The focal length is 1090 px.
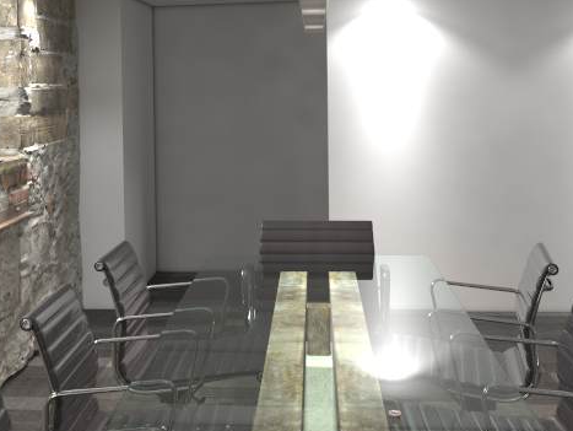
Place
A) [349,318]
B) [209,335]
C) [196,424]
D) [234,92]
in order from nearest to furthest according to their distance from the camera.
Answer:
[196,424]
[209,335]
[349,318]
[234,92]

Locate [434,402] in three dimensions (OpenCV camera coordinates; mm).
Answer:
(328, 412, 2506)

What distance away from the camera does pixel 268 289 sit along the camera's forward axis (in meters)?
3.83

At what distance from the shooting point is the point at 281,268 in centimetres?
425

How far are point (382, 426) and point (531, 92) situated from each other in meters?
4.73

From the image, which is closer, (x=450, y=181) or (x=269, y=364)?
(x=269, y=364)

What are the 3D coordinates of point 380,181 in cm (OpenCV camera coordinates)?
(58, -22, 680)

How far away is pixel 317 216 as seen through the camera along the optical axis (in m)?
8.22

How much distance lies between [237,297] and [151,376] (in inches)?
39.1

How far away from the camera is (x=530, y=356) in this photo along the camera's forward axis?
142 inches

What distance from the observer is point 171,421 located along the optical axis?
7.71ft

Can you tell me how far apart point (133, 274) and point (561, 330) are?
3.21 meters

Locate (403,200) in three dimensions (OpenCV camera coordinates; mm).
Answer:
(716, -95, 6817)

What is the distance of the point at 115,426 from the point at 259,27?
603cm

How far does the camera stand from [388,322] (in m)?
3.31

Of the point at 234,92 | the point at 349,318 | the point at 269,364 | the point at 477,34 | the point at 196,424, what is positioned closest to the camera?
the point at 196,424

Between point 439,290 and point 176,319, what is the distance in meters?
0.98

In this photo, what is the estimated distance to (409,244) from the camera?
685 centimetres

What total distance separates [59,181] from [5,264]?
46.7 inches

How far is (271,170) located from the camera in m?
8.18

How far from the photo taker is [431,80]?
22.1 feet

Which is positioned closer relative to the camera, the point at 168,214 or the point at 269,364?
the point at 269,364

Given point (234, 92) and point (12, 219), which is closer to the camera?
point (12, 219)
